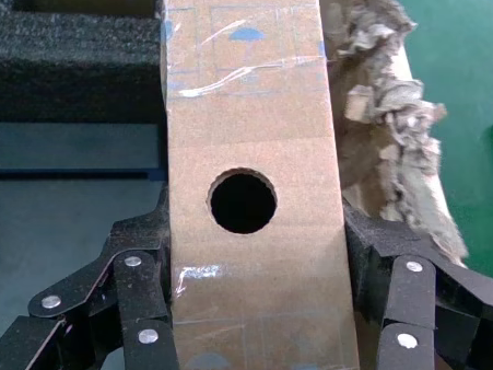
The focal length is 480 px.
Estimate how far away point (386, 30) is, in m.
0.173
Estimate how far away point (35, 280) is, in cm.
35.2
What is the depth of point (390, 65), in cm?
17.5
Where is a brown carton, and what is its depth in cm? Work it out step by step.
Position in the image: (266, 343)
Opposite edges: (170, 187), (337, 171)
Size in pixels = sqrt((337 - 170)^2 + (187 - 171)^2) = 168 px
True size: about 4.8 cm
Distance from the camera = focal length * true size / size in pixels = 480 * 4.8 / 168 = 13.7 cm
